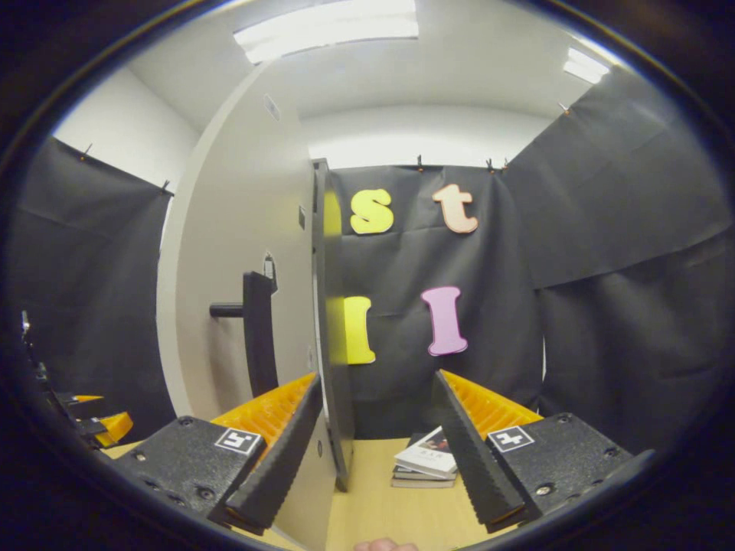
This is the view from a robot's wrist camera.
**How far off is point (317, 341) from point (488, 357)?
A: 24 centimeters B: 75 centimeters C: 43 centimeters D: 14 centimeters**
B

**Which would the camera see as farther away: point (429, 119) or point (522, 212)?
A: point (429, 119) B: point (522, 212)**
A

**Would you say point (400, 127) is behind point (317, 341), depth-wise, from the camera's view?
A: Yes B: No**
A

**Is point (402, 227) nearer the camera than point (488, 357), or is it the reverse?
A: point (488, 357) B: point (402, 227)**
A

